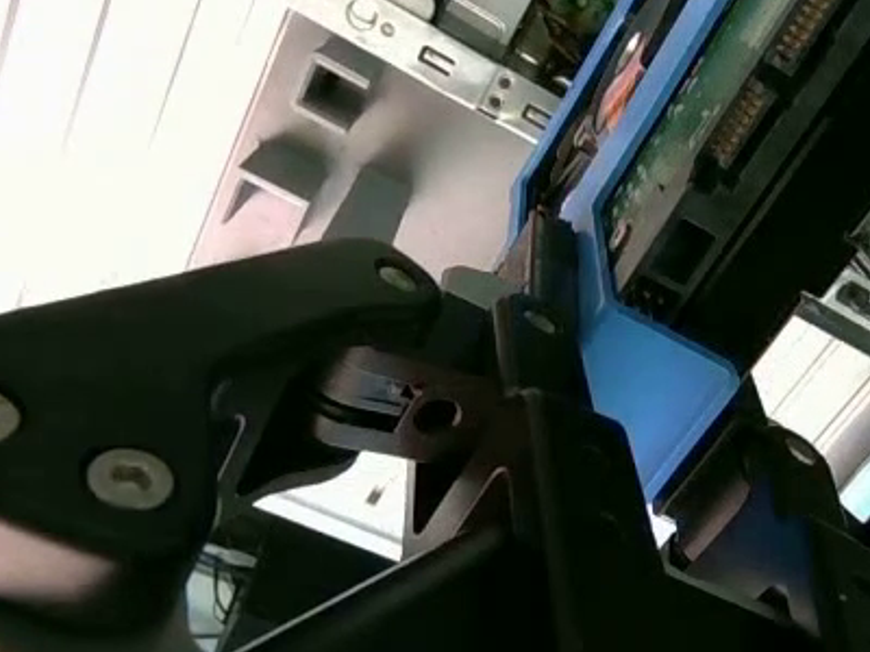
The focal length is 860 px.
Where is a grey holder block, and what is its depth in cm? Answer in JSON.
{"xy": [340, 77], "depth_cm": 41.9}
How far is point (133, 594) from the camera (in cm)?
6.5
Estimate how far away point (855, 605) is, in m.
0.09
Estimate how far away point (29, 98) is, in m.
0.44
